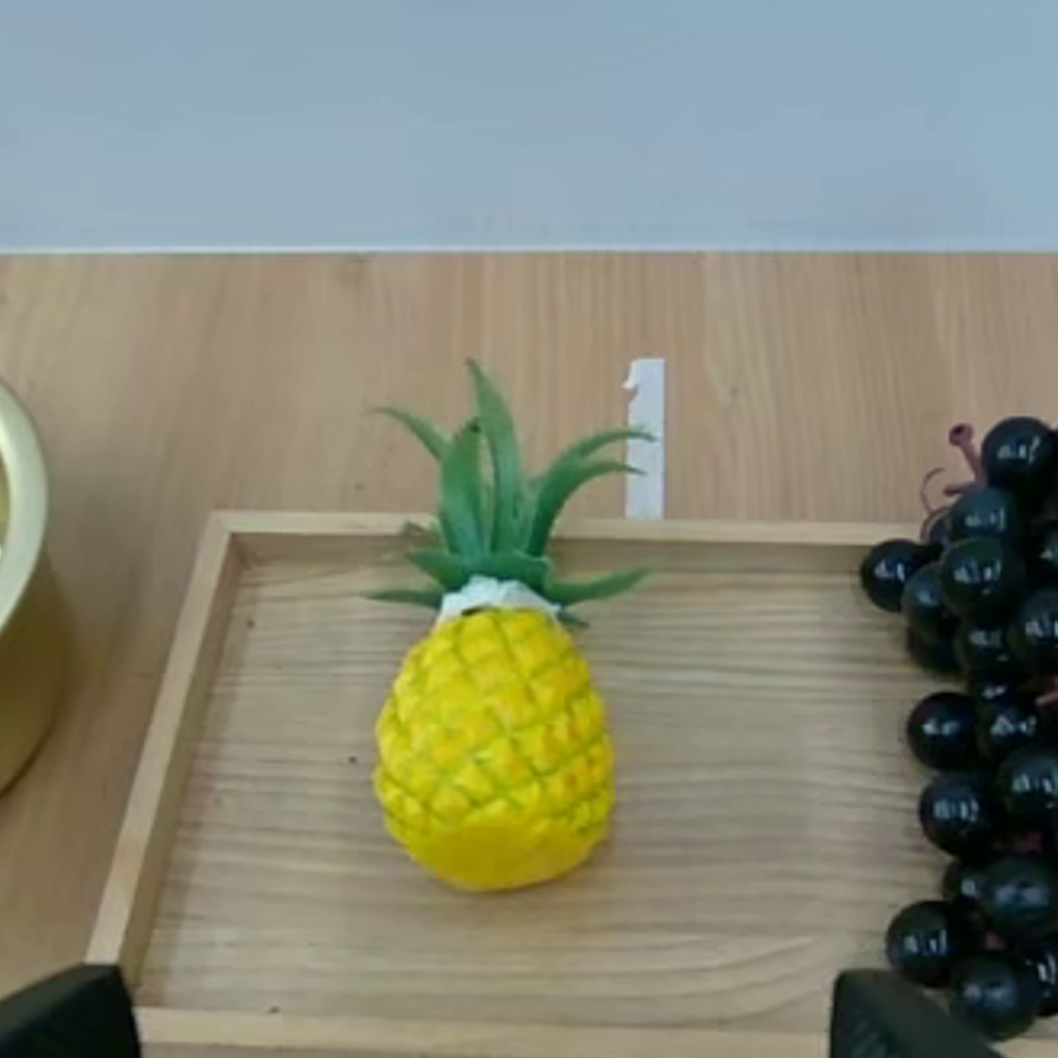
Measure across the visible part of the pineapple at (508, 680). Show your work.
Actual span ≈ 12.3 cm
Opposite edges: (502, 890), (516, 426)
Span in the image = √((516 - 502)² + (890 - 426)²) = 464 px
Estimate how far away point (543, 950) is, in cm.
31.5
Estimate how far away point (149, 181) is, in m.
0.448
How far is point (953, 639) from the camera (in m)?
0.320
